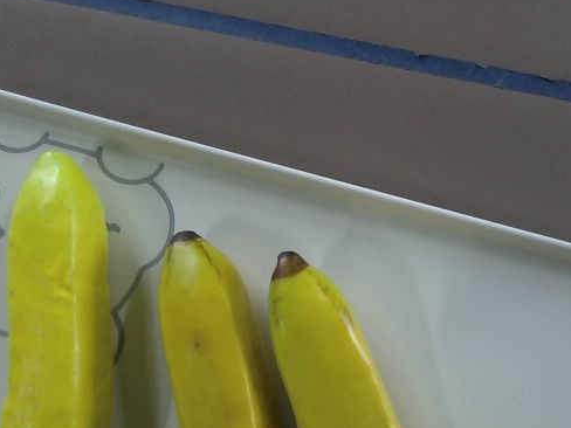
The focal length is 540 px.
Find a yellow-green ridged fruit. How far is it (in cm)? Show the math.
Location: (334, 384)
Edges: (278, 368), (362, 334)
Apparent size = sqrt((362 - 278)^2 + (368 - 334)^2) = 91 px
Real size: about 3.3 cm
Depth = focal length * real size / apparent size = 540 * 3.3 / 91 = 19.6 cm
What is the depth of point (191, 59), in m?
0.259
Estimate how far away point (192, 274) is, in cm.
20.5
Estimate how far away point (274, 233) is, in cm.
24.2
